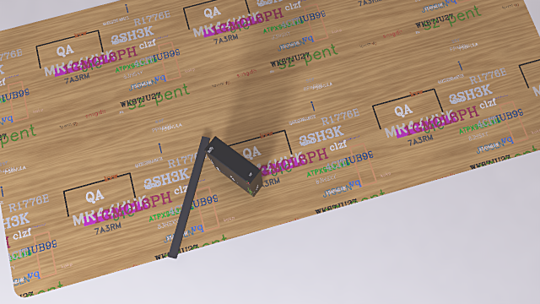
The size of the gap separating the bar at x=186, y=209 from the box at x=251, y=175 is 1.5 cm.
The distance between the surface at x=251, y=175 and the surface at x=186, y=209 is 12.2 cm.
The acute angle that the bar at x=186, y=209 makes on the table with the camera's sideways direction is 76 degrees.
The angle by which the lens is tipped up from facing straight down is 13 degrees.
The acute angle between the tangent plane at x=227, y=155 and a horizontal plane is 0 degrees.
